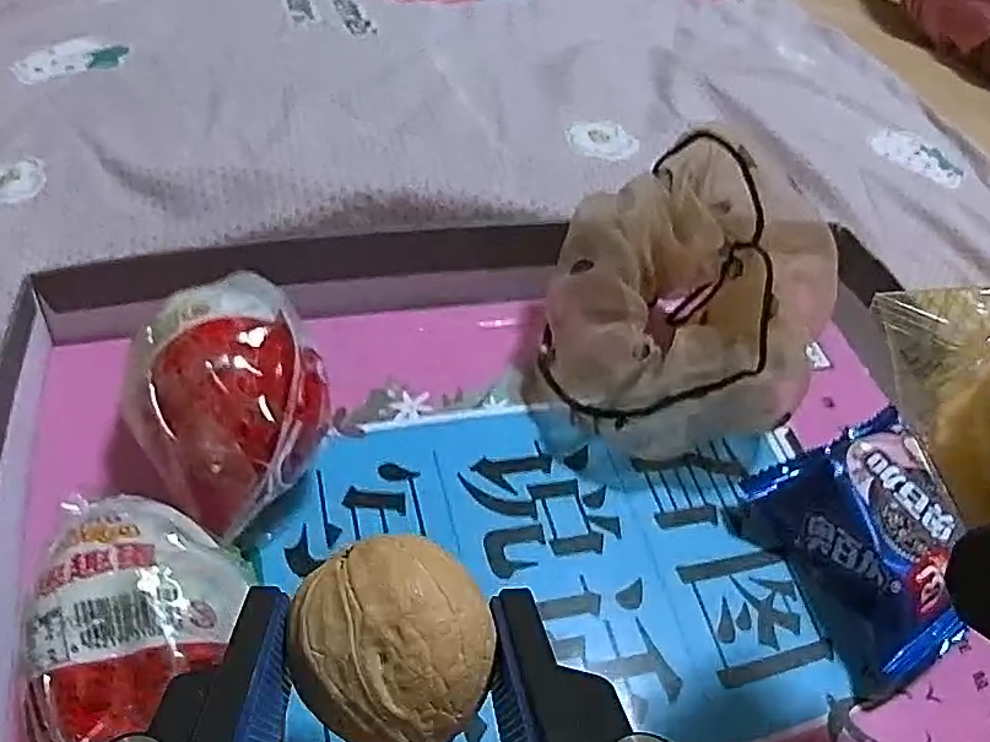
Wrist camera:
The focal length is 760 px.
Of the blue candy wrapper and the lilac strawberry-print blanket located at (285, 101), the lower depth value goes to the blue candy wrapper.
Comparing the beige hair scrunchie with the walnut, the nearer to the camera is the walnut.
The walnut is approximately 32 millimetres in width.
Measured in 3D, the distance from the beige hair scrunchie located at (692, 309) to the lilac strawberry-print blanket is 228 millimetres.
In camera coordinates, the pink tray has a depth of 190 millimetres.
